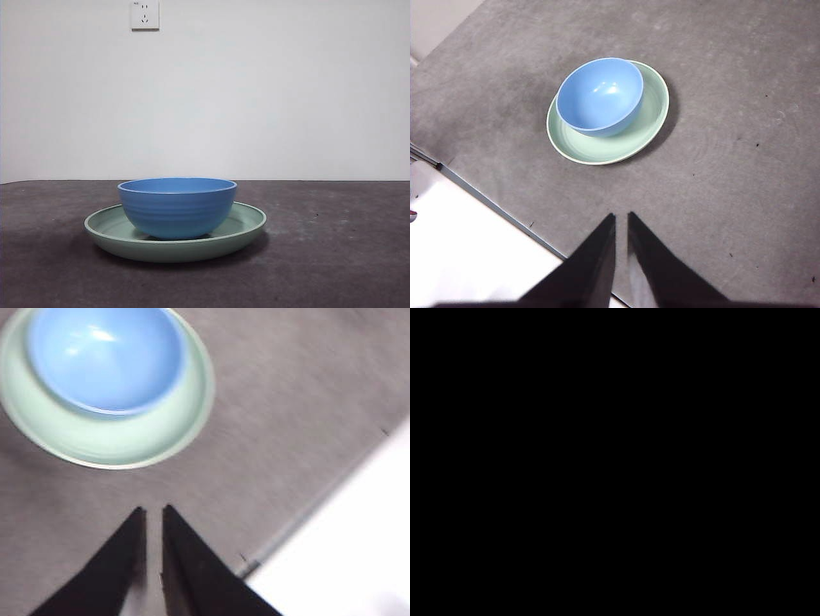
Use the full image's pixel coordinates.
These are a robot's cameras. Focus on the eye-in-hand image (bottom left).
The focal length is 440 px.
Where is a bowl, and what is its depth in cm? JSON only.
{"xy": [104, 347], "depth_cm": 44.2}
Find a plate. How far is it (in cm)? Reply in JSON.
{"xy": [119, 447], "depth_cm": 39.9}
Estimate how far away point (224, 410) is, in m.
0.447
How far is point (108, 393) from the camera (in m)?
0.422
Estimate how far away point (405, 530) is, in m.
0.425
